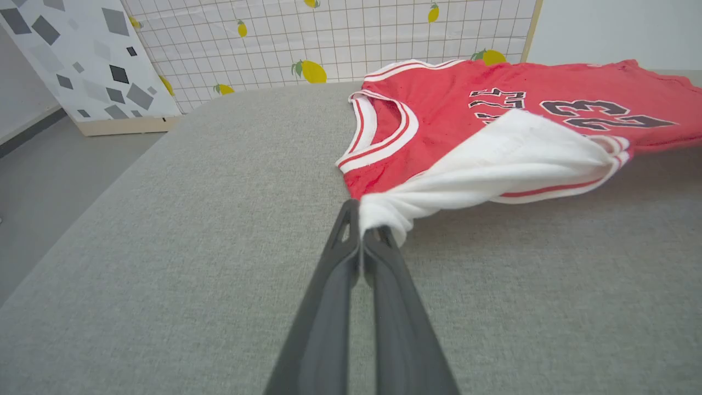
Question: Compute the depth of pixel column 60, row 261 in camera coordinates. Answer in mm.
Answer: 223

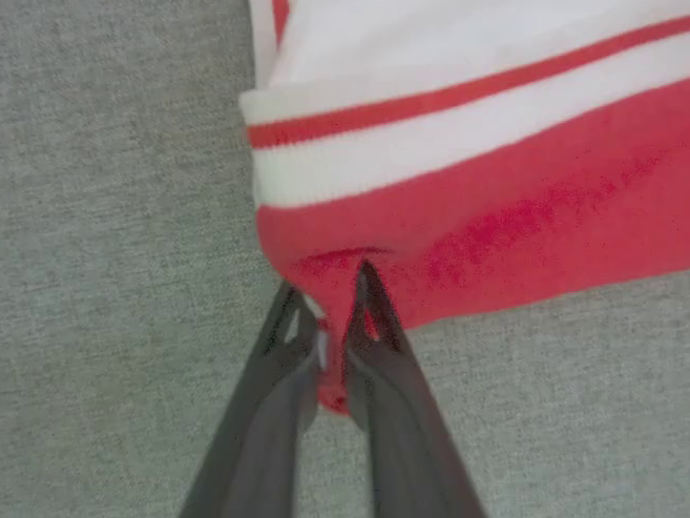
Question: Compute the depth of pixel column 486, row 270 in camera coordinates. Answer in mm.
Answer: 134

